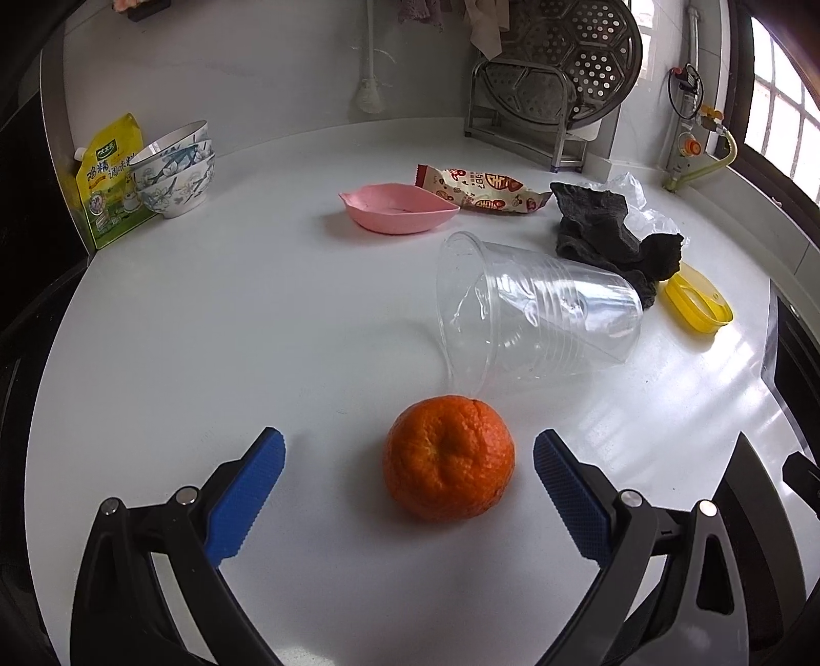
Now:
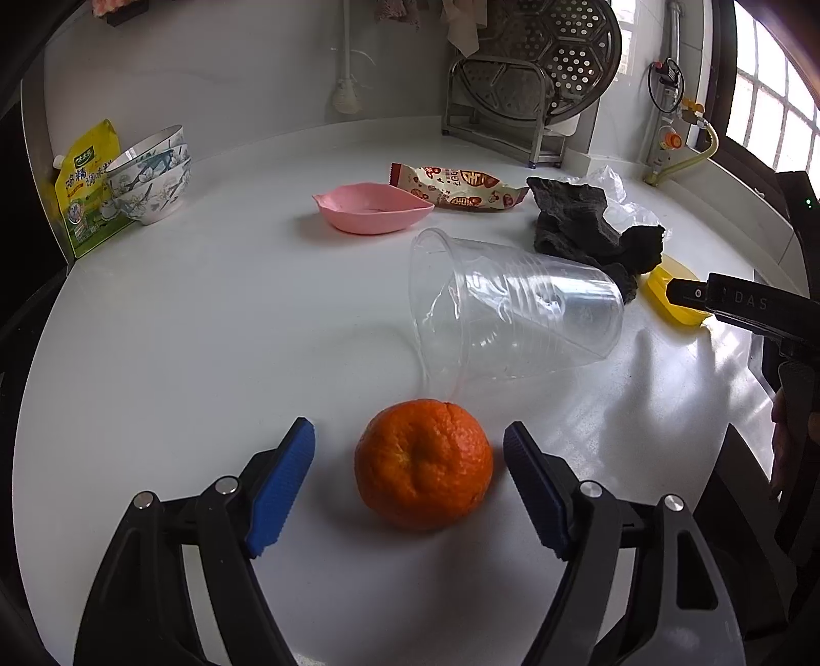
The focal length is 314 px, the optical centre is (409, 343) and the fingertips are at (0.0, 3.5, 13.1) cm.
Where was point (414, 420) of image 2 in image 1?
[443, 415]
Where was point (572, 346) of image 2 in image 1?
[593, 349]
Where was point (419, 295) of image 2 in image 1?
[445, 295]
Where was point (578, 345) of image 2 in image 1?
[599, 348]
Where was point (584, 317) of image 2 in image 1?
[605, 322]
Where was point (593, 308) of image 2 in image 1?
[614, 313]
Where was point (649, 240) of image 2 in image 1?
[668, 248]
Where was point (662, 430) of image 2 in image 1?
[676, 435]
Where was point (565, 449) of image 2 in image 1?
[582, 449]
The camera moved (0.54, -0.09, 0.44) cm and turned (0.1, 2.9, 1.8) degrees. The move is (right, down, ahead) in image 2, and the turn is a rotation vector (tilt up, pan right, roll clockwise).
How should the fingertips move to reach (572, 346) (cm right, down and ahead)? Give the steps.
In image 1: (593, 349)
Lens distortion: too large to triangulate
Estimated depth: about 11.6 cm
Right of the camera: about 6.6 cm
Down from the camera: about 0.1 cm
From the fingertips = (right, down, depth) - fingertips = (6.6, 0.1, 11.6) - (0.0, 3.5, 13.1) = (6.6, -3.4, -1.5) cm
Is that point where the fingertips would close? no
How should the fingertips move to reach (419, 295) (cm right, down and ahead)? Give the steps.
In image 1: (445, 295)
Lens distortion: small
Corrected for the turn = (445, 295) rotated by (-0.1, -2.9, -1.8) degrees = (427, 295)
Disparity in x = 427 - 419 = 8 px, too small to triangulate
Estimated depth: about 16.9 cm
Right of the camera = (x - centre x) * depth / focal length = (419 - 409) * 16.9 / 314 = 0.5 cm
Down from the camera = (y - centre y) * depth / focal length = (295 - 343) * 16.9 / 314 = -2.6 cm
From the fingertips = (right, down, depth) - fingertips = (0.5, -2.6, 16.9) - (0.0, 3.5, 13.1) = (0.5, -6.1, 3.8) cm
Is that point where the fingertips would close? no
